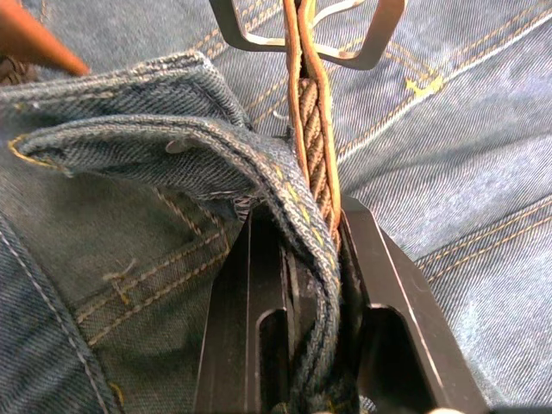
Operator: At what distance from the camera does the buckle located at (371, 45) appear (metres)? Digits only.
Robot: 0.10
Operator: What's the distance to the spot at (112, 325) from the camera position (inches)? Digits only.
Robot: 4
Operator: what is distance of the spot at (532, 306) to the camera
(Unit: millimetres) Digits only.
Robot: 122
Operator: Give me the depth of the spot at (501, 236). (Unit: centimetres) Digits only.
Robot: 13
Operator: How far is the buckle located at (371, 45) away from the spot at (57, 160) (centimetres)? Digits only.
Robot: 9
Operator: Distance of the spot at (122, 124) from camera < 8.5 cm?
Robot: yes
